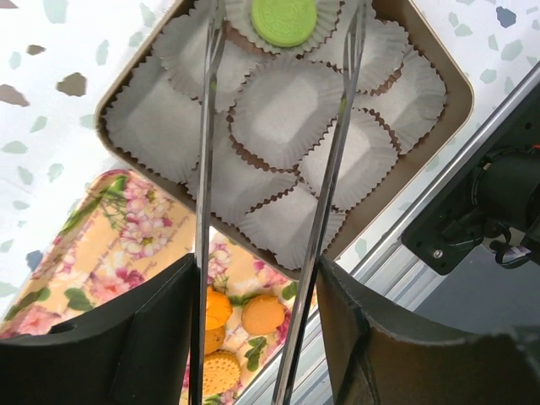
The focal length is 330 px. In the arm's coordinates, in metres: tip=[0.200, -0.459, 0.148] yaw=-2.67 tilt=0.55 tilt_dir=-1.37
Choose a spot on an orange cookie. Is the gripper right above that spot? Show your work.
Orange cookie: at (263, 314)
Where the gripper would land: (239, 194)
Offset right in the picture ≈ 0.020 m
Offset up in the picture ≈ -0.115 m
Picture right, in the arm's axes = (cos(yaw), sin(yaw)) = (cos(-2.67), sin(-2.67)) = (-0.891, -0.454)
Picture up, in the arm's axes = (-sin(yaw), cos(yaw)) = (0.454, -0.891)
Move = offset right * picture right + offset up * picture up = 0.020 * (-0.891, -0.454) + (-0.115) * (0.454, -0.891) = (-0.070, 0.093) m
Goal = tip + move = (0.200, -0.459) + (-0.070, 0.093) = (0.130, -0.366) m
Length of the move = sqrt((-0.070)^2 + 0.093^2) = 0.116 m
Lined up (within 0.02 m)? 0.116 >= 0.02, so no
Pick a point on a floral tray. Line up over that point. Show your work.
Floral tray: at (128, 231)
Where the gripper would land: (239, 194)
Offset right in the picture ≈ -0.087 m
Offset up in the picture ≈ -0.033 m
Picture right, in the arm's axes = (cos(yaw), sin(yaw)) = (cos(-2.67), sin(-2.67)) = (-0.891, -0.454)
Picture up, in the arm's axes = (-sin(yaw), cos(yaw)) = (0.454, -0.891)
Move = offset right * picture right + offset up * picture up = -0.087 * (-0.891, -0.454) + (-0.033) * (0.454, -0.891) = (0.063, 0.069) m
Goal = tip + move = (0.200, -0.459) + (0.063, 0.069) = (0.263, -0.390) m
Length of the move = sqrt(0.063^2 + 0.069^2) = 0.093 m
Already lined up (within 0.02 m)? 0.093 >= 0.02, so no
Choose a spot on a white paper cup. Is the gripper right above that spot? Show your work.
White paper cup: at (288, 101)
Where the gripper would land: (239, 194)
Offset right in the picture ≈ 0.039 m
Offset up in the picture ≈ 0.067 m
Picture right, in the arm's axes = (cos(yaw), sin(yaw)) = (cos(-2.67), sin(-2.67)) = (-0.891, -0.454)
Picture up, in the arm's axes = (-sin(yaw), cos(yaw)) = (0.454, -0.891)
Move = offset right * picture right + offset up * picture up = 0.039 * (-0.891, -0.454) + 0.067 * (0.454, -0.891) = (-0.004, -0.077) m
Goal = tip + move = (0.200, -0.459) + (-0.004, -0.077) = (0.196, -0.536) m
Length of the move = sqrt((-0.004)^2 + (-0.077)^2) = 0.077 m
Lined up (within 0.02 m)? 0.077 >= 0.02, so no
